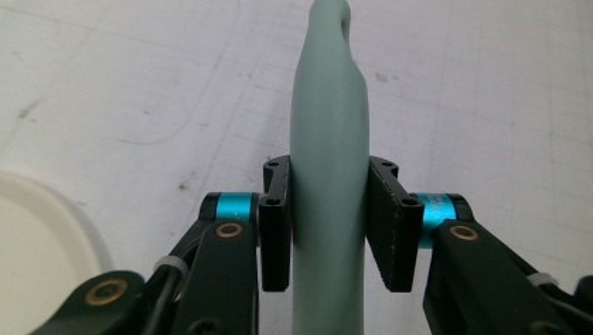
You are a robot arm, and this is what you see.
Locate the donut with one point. No donut visible
Give a pixel on the pale green handle, and its distance along the optical axis in cm. <327, 173>, 7.9 cm
